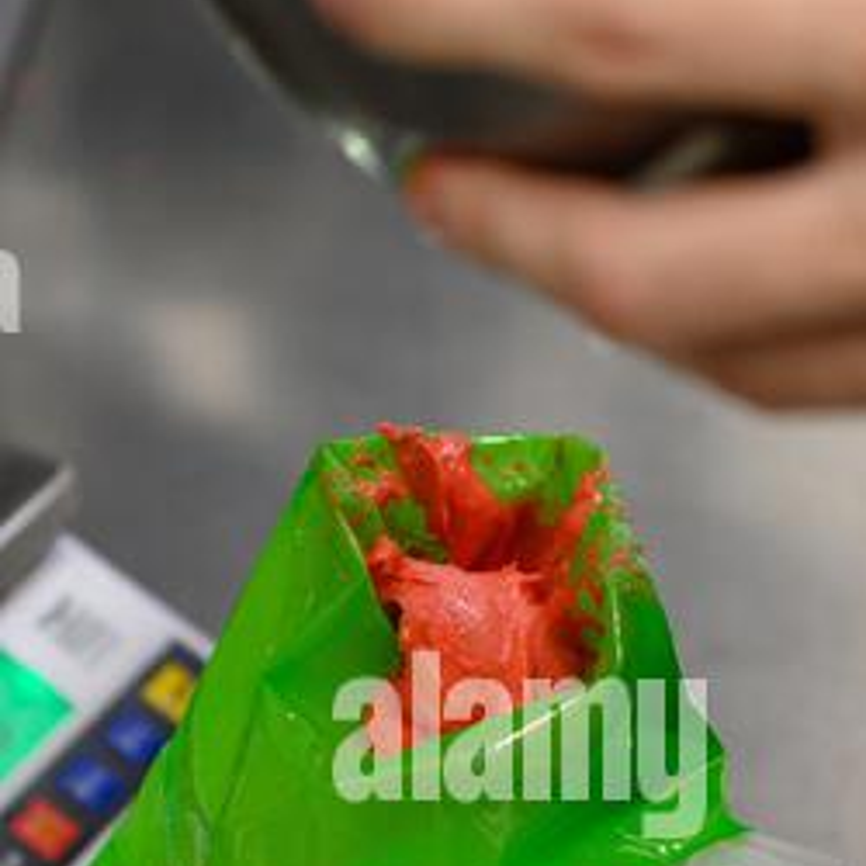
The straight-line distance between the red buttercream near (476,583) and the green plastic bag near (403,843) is 3.7 inches.
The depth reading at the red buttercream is 40.6 inches.
